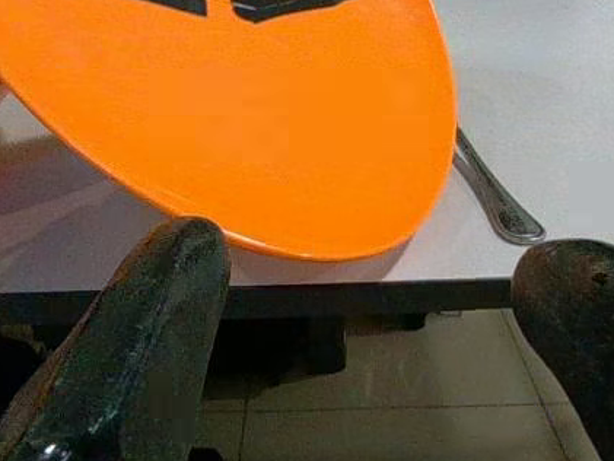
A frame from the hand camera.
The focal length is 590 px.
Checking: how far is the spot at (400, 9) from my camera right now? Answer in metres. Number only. 0.307
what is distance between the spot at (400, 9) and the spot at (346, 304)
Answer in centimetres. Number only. 16.9
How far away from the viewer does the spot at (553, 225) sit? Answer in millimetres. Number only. 261
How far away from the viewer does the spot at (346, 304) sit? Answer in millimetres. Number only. 225
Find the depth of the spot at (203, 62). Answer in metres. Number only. 0.234
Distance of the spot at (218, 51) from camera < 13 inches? Yes
